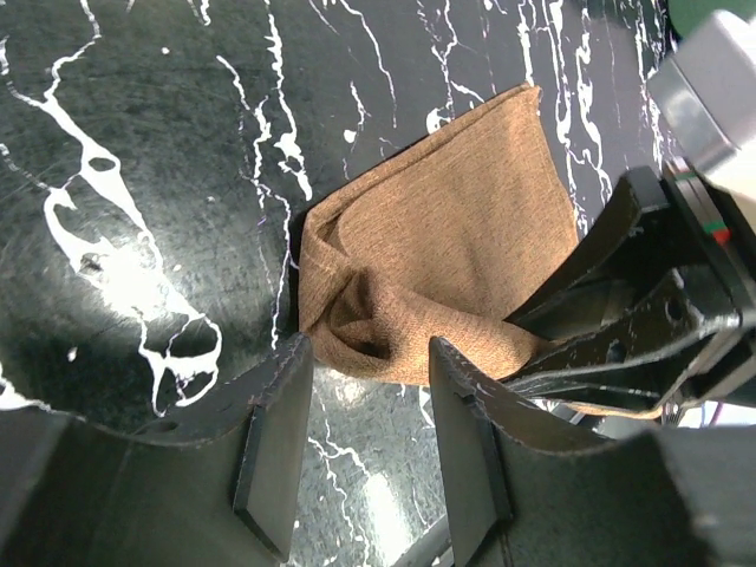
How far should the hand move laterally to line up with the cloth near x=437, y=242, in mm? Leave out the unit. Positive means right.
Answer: +30
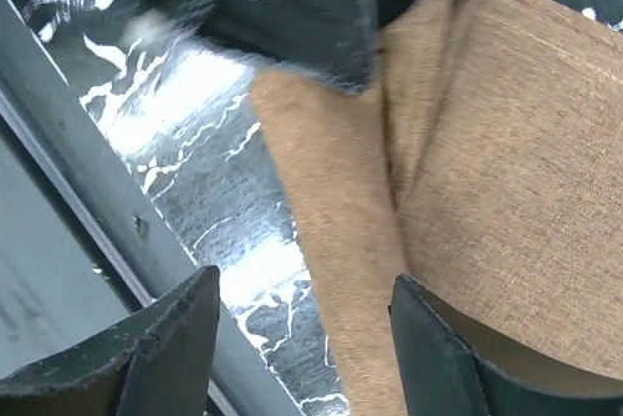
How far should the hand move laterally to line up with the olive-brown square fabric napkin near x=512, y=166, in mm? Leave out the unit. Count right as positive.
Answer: +88
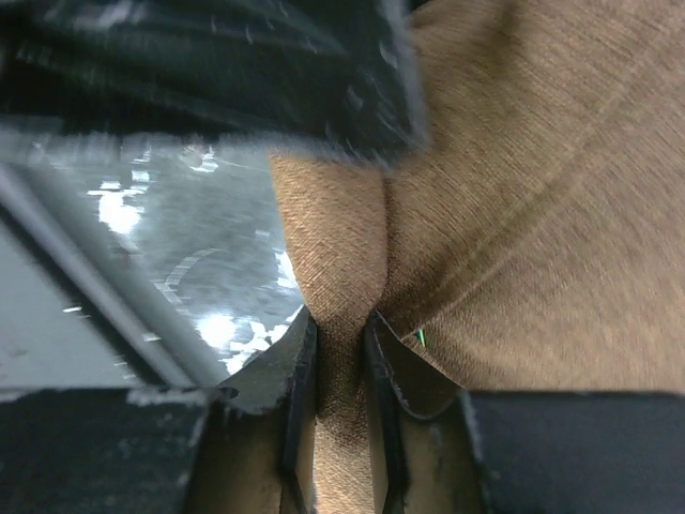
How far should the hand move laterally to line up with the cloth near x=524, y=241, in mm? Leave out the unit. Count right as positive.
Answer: +56
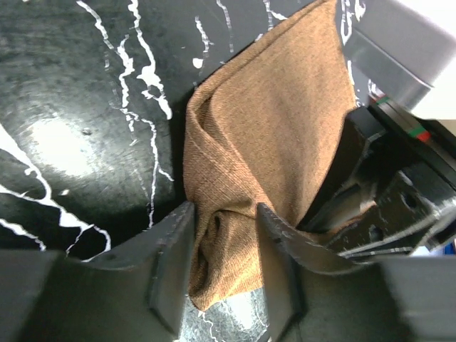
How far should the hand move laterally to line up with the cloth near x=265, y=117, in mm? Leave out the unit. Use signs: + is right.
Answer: +26
